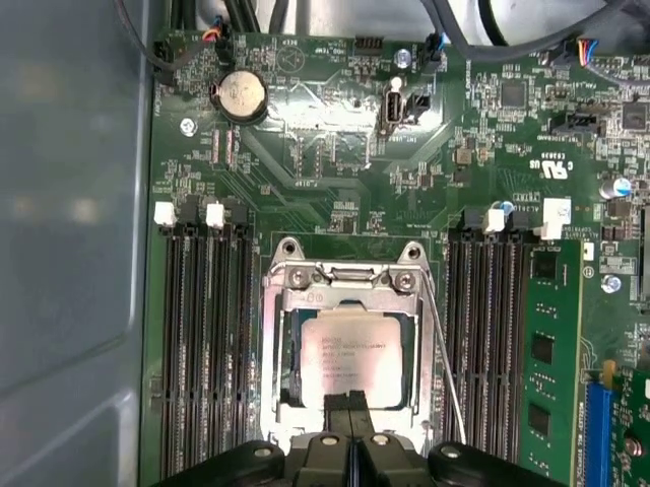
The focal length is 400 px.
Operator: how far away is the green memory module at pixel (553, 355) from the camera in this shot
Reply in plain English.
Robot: The green memory module at pixel (553, 355) sits 16.0 cm from the camera.
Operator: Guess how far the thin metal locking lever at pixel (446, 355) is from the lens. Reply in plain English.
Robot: The distance from the camera to the thin metal locking lever at pixel (446, 355) comes out to 17.9 cm.
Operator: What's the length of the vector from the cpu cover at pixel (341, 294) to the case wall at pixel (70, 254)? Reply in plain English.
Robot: The straight-line distance between the cpu cover at pixel (341, 294) and the case wall at pixel (70, 254) is 10.1 cm.
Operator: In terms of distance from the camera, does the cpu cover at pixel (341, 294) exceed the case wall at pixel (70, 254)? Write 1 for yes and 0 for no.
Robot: 1
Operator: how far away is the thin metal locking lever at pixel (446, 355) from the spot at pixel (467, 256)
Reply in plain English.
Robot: The vector from the spot at pixel (467, 256) to the thin metal locking lever at pixel (446, 355) has a length of 4.5 cm.
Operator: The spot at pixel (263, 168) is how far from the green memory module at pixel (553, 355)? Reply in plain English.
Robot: Measured in 3D, the distance from the green memory module at pixel (553, 355) to the spot at pixel (263, 168) is 14.3 cm.
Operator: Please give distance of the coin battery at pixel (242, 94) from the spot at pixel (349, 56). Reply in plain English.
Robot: From the coin battery at pixel (242, 94) to the spot at pixel (349, 56) it is 5.2 cm.
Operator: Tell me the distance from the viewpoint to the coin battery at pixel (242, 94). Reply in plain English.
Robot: By my estimate, the coin battery at pixel (242, 94) is 17.3 cm from the camera.
